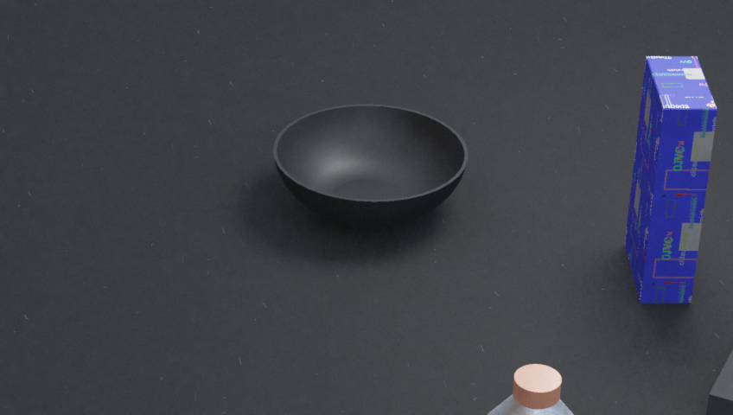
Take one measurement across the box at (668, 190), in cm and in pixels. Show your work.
Actual size ≈ 19.6 cm
Endpoints: (656, 302), (684, 56)
Apparent size = √((684 - 656)² + (302 - 56)²) = 248 px
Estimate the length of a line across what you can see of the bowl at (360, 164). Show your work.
Actual size ≈ 16.1 cm
Endpoints: (275, 160), (464, 170)
Apparent size = √((464 - 275)² + (170 - 160)²) = 189 px
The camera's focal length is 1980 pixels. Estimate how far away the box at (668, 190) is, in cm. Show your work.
Distance = focal length × actual size / apparent size = 1980 × 19.6 / 248 = 156.5 cm
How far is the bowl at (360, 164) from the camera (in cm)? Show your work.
Distance = focal length × actual size / apparent size = 1980 × 16.1 / 189 = 168.7 cm
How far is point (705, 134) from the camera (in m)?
1.50
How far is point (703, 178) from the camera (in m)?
1.51
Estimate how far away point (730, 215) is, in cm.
169.2
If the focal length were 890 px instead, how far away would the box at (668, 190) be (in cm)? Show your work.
Distance = focal length × actual size / apparent size = 890 × 19.6 / 248 = 70.3 cm
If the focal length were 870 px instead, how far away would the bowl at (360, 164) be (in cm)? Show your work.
Distance = focal length × actual size / apparent size = 870 × 16.1 / 189 = 74.1 cm
